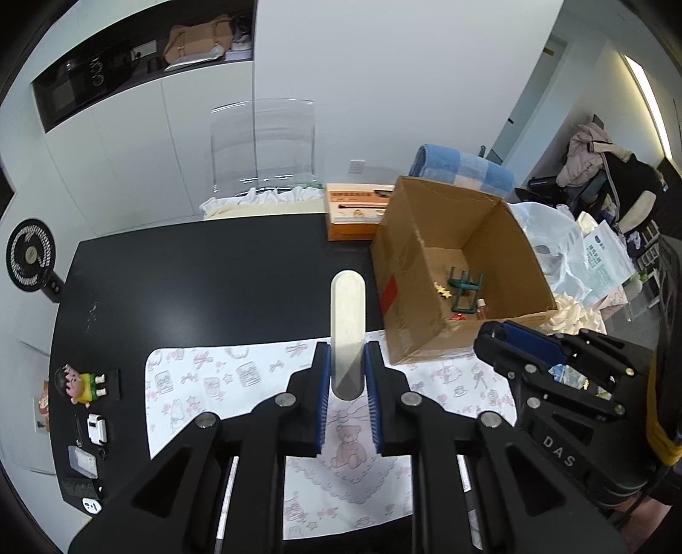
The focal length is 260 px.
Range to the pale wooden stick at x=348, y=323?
12.0 cm.
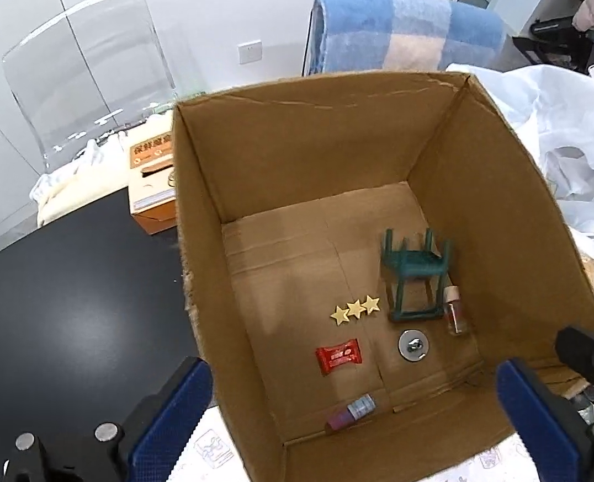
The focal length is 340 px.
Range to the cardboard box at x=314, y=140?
32.3 cm.
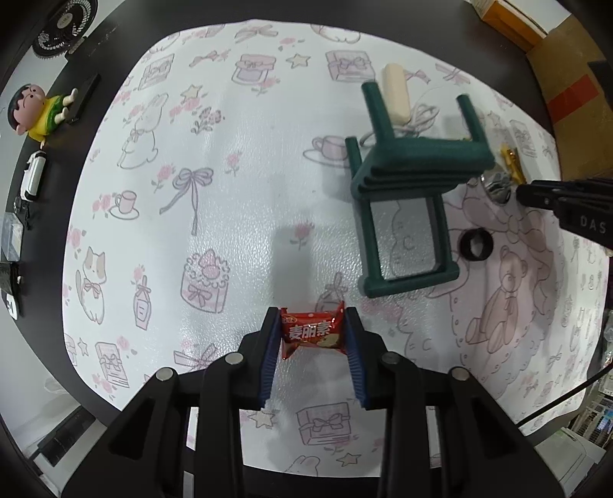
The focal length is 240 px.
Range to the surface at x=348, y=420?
13.4 cm.
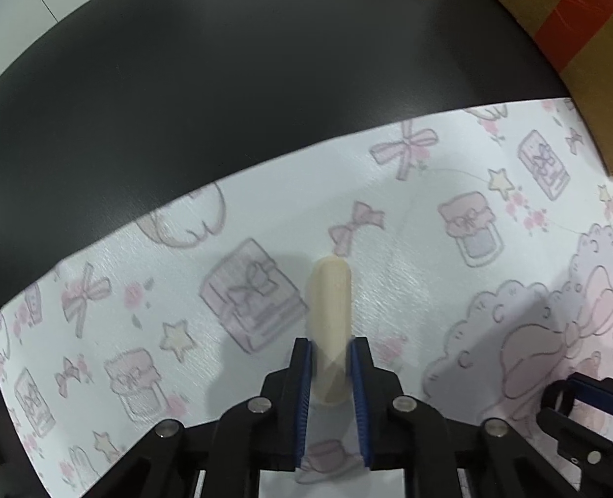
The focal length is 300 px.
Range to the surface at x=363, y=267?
13.2 cm.
